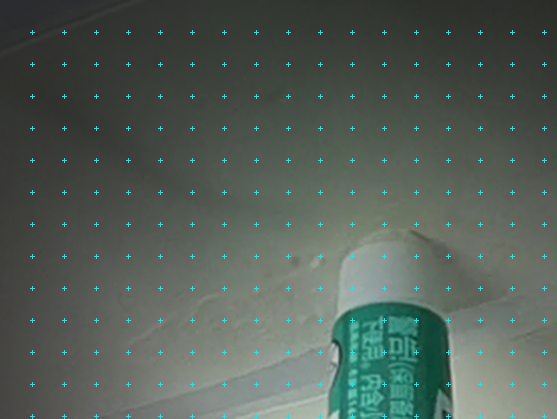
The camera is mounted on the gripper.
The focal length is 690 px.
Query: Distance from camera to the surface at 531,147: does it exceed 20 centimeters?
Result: no
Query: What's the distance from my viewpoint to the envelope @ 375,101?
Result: 9.9 centimeters
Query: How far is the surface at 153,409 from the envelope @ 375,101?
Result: 9.7 centimeters
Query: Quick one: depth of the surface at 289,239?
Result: 11.9 centimeters
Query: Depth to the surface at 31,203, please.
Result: 10.9 centimeters
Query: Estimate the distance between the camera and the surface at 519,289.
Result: 13.8 centimeters
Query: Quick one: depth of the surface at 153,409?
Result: 15.8 centimeters
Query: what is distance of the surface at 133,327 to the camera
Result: 13.4 centimeters
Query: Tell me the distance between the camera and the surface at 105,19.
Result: 8.6 centimeters
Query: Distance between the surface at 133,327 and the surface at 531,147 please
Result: 8.2 centimeters
